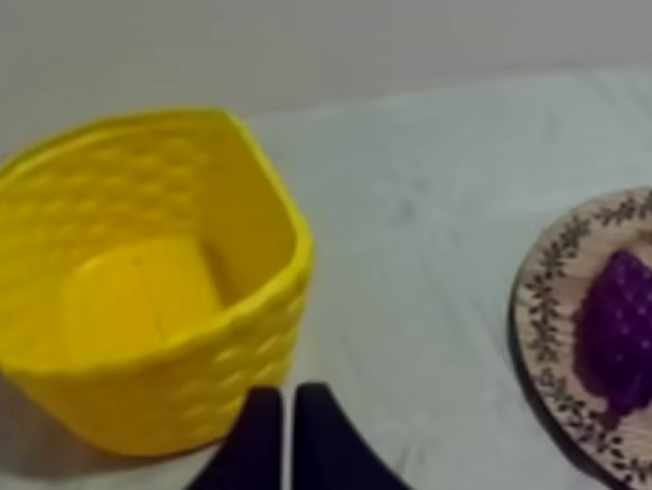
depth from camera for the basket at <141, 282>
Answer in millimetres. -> 535 mm
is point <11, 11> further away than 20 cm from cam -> yes
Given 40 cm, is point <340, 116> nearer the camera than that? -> no
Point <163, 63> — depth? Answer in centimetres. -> 66.5 cm
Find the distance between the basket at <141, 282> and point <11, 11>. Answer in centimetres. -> 30.0 cm
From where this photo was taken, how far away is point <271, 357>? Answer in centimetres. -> 39.6 cm
